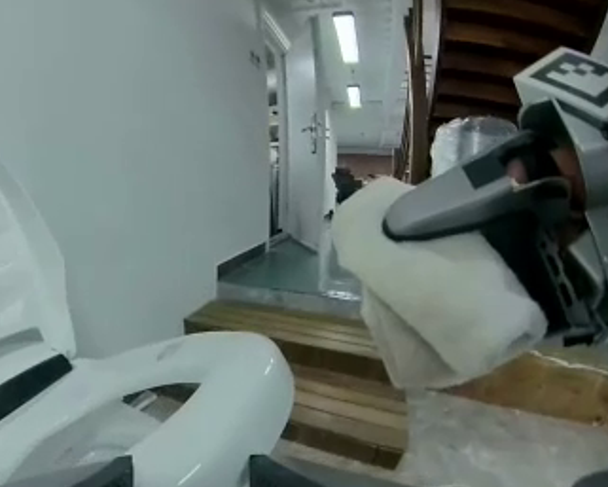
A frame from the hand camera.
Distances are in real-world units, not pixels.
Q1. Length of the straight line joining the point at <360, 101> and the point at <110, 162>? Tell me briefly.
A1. approx 588.5 centimetres

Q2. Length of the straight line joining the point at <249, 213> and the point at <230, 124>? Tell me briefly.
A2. approx 59.5 centimetres

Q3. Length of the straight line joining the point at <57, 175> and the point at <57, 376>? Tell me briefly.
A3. approx 57.8 centimetres

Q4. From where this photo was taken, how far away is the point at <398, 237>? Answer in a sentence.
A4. The depth is 18.6 centimetres.

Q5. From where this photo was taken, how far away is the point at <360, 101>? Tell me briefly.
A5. Estimated at 585.5 centimetres.

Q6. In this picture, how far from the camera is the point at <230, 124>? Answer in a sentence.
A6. Its depth is about 170.0 centimetres.

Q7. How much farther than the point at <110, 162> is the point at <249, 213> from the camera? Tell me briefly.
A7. About 120.3 centimetres further away.

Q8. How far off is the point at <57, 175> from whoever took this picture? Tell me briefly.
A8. 60.0 centimetres from the camera.

